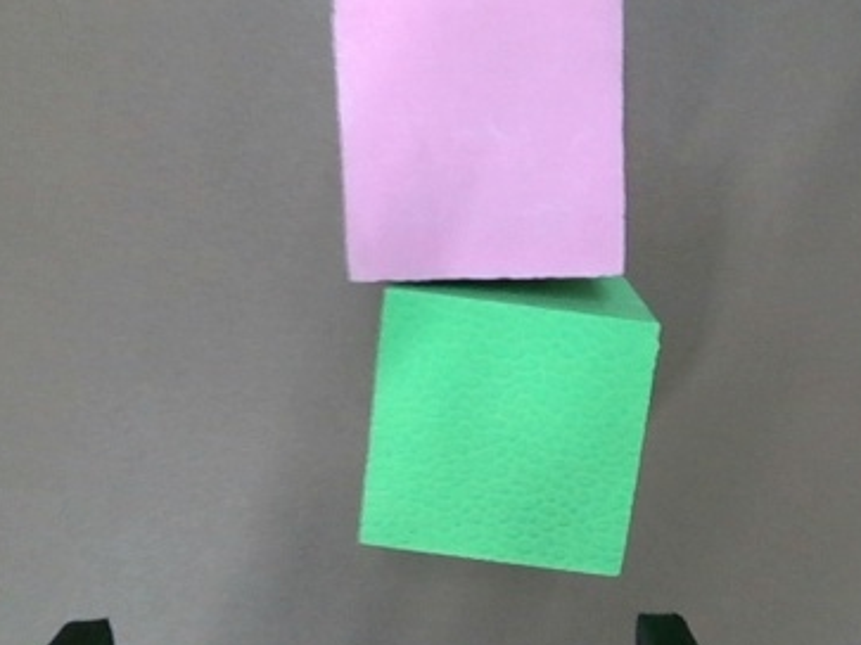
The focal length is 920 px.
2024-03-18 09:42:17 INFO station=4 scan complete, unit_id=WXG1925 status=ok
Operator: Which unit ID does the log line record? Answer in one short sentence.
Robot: The unit ID recorded is WXG1925.
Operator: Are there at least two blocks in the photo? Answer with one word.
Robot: Yes
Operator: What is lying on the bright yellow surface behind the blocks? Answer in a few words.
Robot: The surface is grey, not yellow.
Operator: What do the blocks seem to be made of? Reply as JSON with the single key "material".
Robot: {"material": "foam"}
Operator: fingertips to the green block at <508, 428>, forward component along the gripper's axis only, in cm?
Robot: About 3.7 cm.
